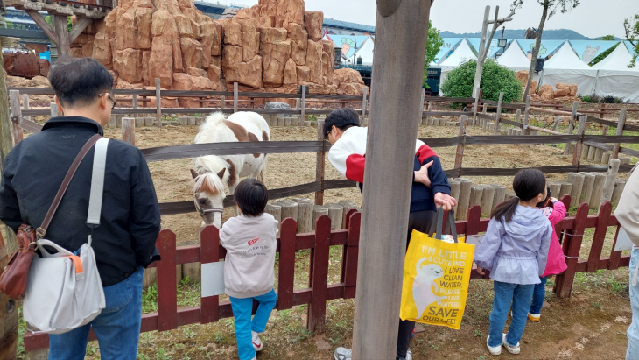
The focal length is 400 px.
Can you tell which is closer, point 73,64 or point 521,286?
point 73,64

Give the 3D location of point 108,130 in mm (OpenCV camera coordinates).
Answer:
(-6053, -1429, 11570)

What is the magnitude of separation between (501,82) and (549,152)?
436 inches

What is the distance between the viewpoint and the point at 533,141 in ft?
21.8

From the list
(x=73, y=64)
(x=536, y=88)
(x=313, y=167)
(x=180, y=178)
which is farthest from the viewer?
(x=536, y=88)

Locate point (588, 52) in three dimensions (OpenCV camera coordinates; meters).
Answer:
(23.77, -11.29, 35.69)

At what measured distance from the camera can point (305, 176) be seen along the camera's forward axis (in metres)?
7.97

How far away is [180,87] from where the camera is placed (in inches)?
762

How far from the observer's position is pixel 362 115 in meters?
14.7

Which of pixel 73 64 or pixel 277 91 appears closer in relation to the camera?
pixel 73 64

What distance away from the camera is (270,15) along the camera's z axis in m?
23.8

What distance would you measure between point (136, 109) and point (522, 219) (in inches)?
448

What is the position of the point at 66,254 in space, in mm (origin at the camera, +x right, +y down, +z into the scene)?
(-930, 273, 1482)

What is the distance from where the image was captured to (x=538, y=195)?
2617mm

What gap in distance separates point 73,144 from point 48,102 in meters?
15.5

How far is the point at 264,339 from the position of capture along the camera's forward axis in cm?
290

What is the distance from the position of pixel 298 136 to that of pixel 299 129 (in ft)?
4.54

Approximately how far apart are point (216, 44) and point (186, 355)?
20606 millimetres

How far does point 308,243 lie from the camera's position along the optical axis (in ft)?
9.32

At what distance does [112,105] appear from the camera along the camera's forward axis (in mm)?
1747

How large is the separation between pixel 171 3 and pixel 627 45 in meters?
34.9

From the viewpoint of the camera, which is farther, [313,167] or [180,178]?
[313,167]

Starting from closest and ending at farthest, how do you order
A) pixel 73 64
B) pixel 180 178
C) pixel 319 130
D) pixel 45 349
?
1. pixel 73 64
2. pixel 45 349
3. pixel 319 130
4. pixel 180 178
